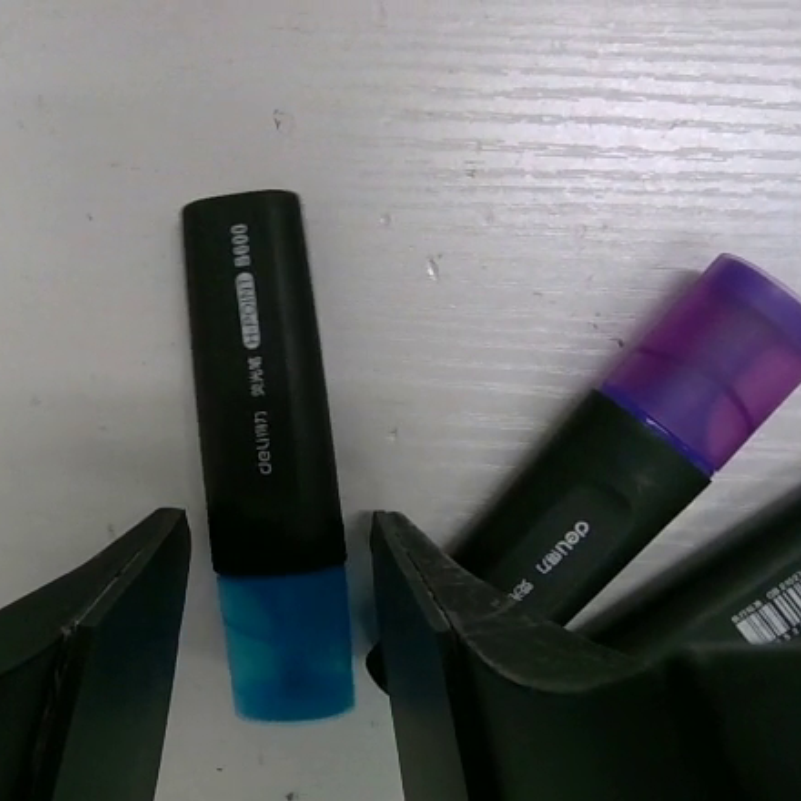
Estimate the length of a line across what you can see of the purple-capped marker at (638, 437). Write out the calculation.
Actual size ≈ 2.6 cm
Endpoints: (591, 394), (697, 493)
Size in the image = √((697 − 591)² + (493 − 394)²) = 145 px
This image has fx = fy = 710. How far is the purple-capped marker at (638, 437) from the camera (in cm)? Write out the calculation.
Depth = focal length × actual size ÷ size in the image = 710 × 2.6 ÷ 145 = 12.7 cm
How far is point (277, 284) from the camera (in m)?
0.136
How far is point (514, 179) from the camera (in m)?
0.137
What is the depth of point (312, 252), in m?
0.144
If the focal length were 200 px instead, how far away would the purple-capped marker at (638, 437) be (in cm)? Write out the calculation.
Depth = focal length × actual size ÷ size in the image = 200 × 2.6 ÷ 145 = 3.6 cm
